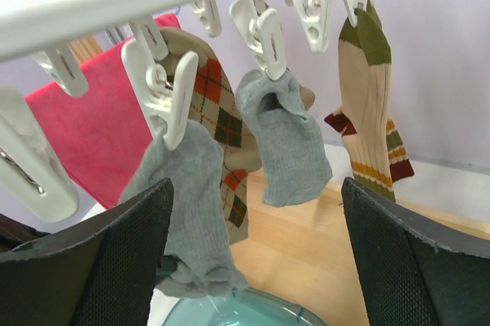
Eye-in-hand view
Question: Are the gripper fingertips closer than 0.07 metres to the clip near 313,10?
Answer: no

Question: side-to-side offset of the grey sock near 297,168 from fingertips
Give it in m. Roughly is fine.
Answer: Looks like 0.03 metres to the right.

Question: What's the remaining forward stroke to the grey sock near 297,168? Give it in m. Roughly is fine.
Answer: 0.08 metres along the approach axis.

